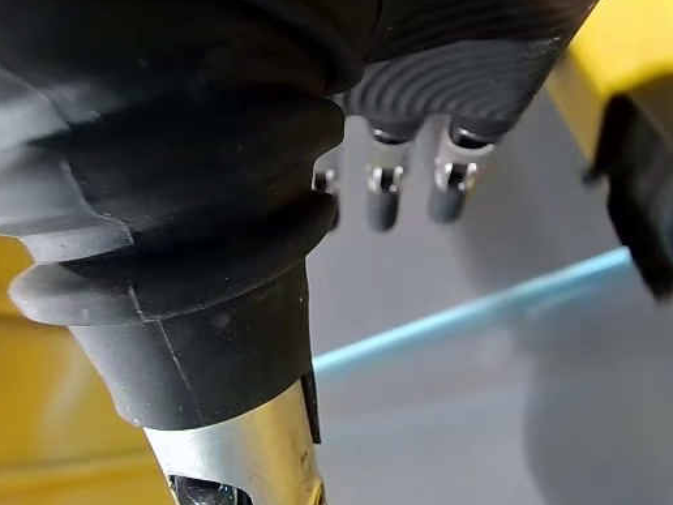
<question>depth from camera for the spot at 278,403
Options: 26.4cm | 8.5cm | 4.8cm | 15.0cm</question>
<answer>8.5cm</answer>
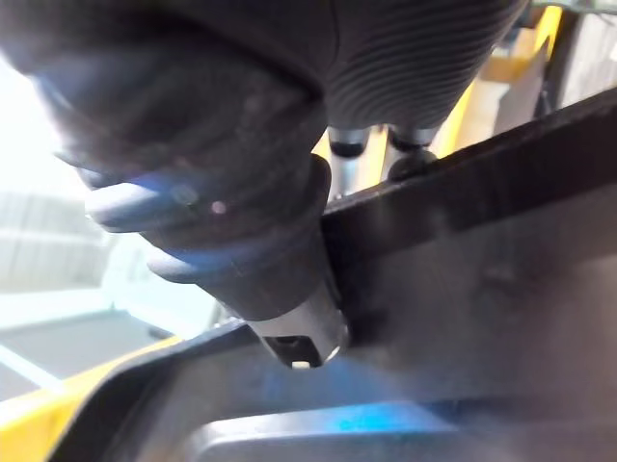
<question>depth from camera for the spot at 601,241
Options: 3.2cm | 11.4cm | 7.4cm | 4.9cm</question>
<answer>11.4cm</answer>
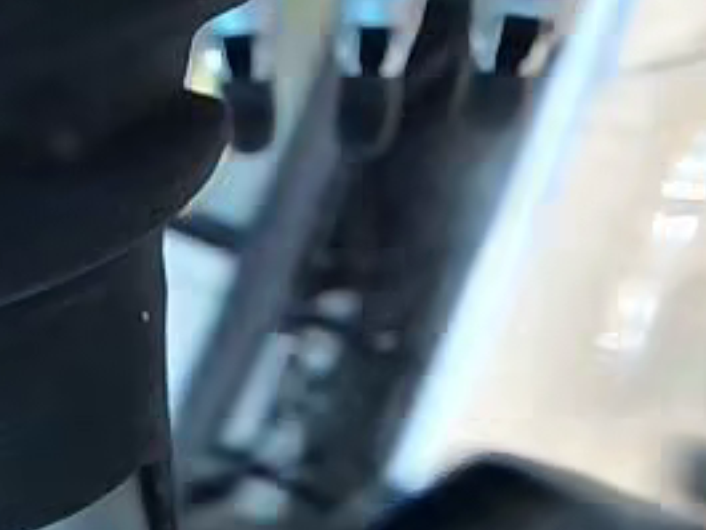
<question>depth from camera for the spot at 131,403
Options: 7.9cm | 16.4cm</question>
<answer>7.9cm</answer>
